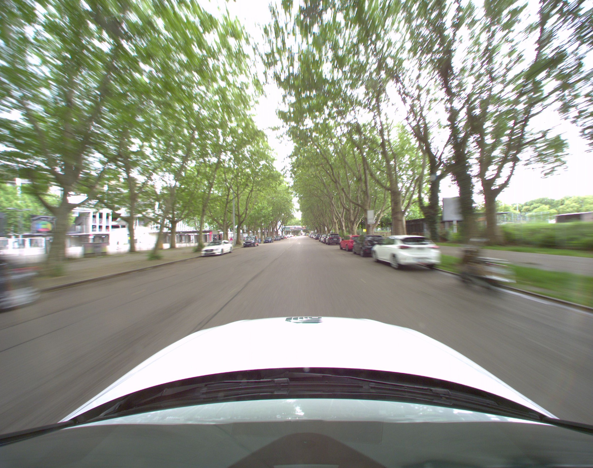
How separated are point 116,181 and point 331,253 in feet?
105

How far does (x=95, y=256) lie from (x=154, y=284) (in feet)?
60.9

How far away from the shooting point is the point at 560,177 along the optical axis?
16.5 metres

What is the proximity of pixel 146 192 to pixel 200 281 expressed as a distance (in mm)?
34722

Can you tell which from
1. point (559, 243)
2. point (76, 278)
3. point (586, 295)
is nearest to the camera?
point (586, 295)

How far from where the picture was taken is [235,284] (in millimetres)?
7048

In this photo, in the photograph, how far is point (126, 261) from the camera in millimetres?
16315

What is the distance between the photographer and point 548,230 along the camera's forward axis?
1372cm

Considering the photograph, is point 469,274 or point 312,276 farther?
point 312,276

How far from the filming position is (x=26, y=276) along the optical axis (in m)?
5.90

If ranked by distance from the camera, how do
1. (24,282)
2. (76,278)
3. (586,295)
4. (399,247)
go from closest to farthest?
(586,295) < (24,282) < (399,247) < (76,278)

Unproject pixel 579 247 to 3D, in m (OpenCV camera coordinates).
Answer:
(15.14, 0.78, 12.07)

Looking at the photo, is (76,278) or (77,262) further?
(77,262)

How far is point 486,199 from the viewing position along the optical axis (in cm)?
1652

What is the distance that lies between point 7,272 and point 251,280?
19.7 ft

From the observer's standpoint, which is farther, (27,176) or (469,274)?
(27,176)

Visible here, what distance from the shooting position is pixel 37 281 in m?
6.11

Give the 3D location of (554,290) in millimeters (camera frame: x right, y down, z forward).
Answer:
(6028, 1352, 5273)

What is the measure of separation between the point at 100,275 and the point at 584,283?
1778 centimetres

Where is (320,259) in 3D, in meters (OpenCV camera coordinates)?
(1.20, 1.59, 13.50)

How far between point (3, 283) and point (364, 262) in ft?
40.9

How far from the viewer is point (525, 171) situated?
19.5 metres

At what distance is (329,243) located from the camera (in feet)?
102
